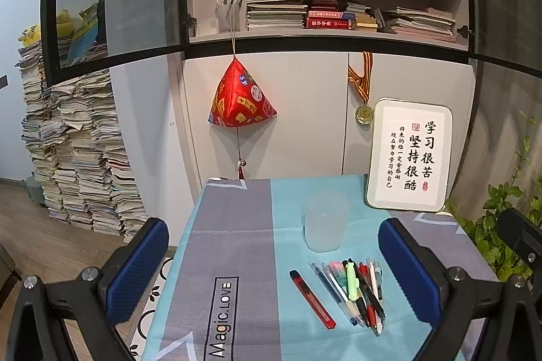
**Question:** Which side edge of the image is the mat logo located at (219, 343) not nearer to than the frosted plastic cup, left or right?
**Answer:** right

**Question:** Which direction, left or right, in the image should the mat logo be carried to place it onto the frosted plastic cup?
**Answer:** right

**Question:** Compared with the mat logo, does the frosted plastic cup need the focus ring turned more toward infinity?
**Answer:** yes

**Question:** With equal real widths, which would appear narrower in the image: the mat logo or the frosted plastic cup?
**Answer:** the frosted plastic cup

